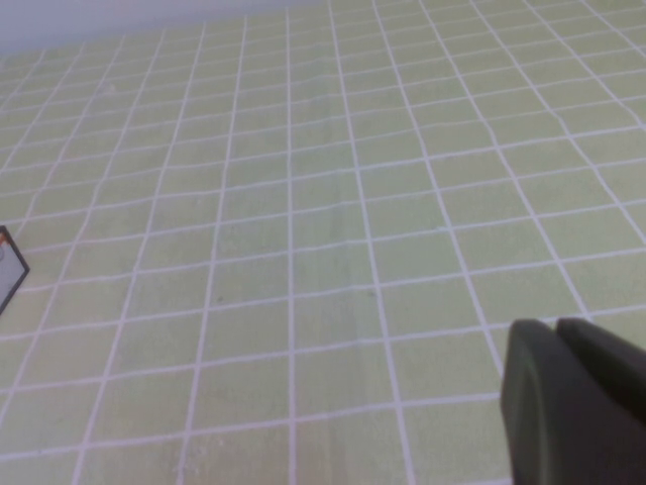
Guess how far pixel x=343, y=470 is from the lens. Use cm. Answer: 27.5 centimetres
What is the distance between the camera and pixel x=168, y=387? Use cm. Answer: 32.5 centimetres
Next: depth of pixel x=322, y=154 minus depth of pixel x=255, y=233. Use cm. Answer: 6.5 centimetres
I want the one farther from the camera, pixel x=33, y=324 or pixel x=52, y=157. Answer: pixel x=52, y=157
